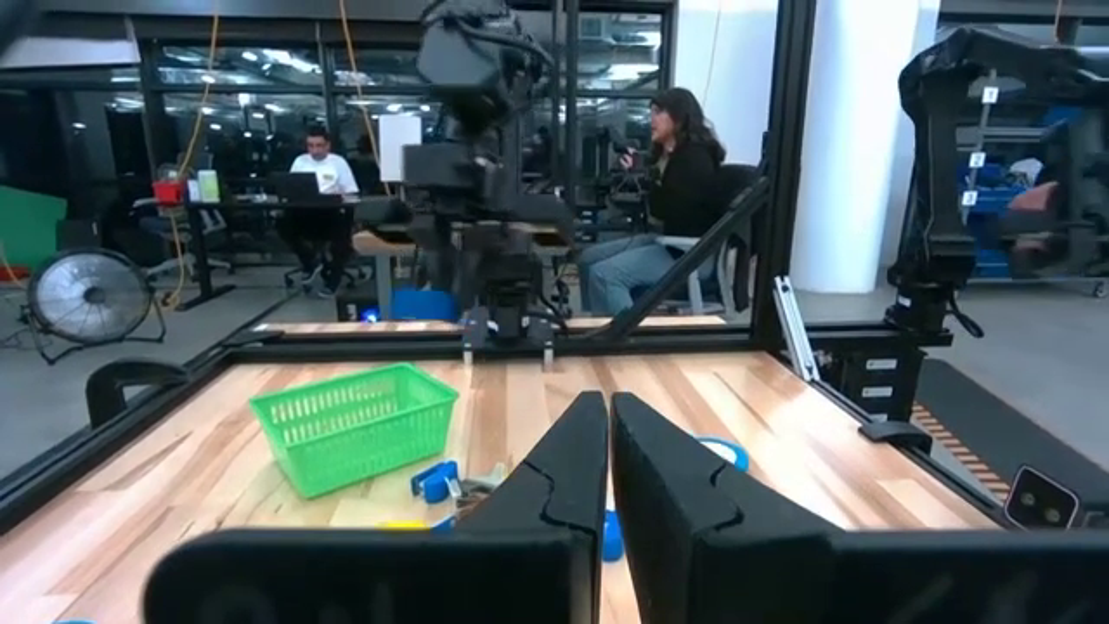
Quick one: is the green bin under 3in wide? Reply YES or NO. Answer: NO
